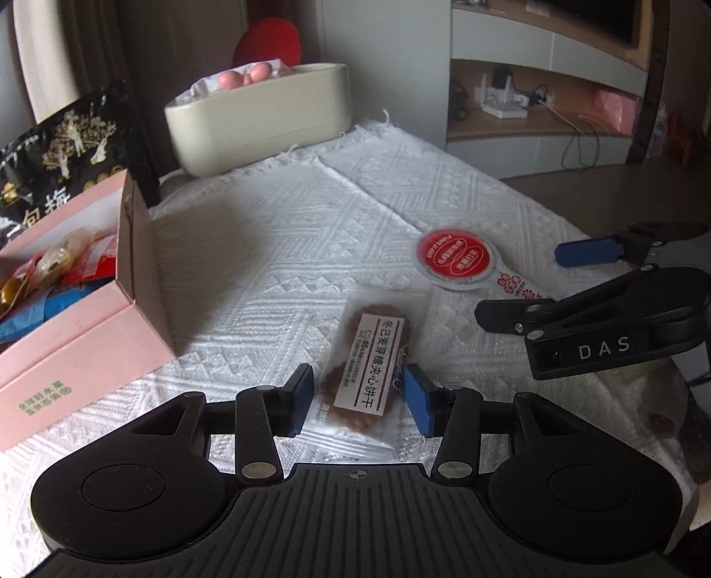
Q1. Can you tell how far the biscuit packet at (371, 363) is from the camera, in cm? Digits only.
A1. 16.6

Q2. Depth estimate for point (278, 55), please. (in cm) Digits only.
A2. 53.7

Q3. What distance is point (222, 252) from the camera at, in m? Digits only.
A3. 0.251

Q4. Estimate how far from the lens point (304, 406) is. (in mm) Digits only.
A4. 116

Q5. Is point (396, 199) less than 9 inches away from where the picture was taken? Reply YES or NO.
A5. NO

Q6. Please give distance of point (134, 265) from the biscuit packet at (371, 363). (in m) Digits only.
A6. 0.152

